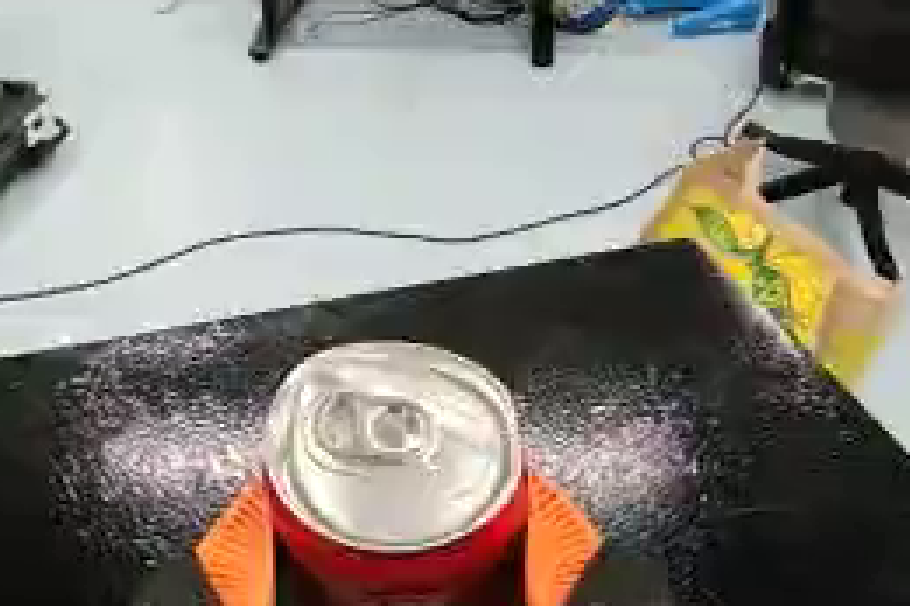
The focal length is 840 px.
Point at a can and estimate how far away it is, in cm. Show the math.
Position in the image: (397, 450)
Opposite edges: (281, 541), (519, 541)
Span in the image = 519 - 281 = 238 px
Actual span ≈ 4.9 cm
Depth = focal length * actual span / span in the image = 840 * 4.9 / 238 = 17.3 cm
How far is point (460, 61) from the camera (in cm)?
255.5
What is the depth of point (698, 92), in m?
2.382
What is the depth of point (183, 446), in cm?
32.5
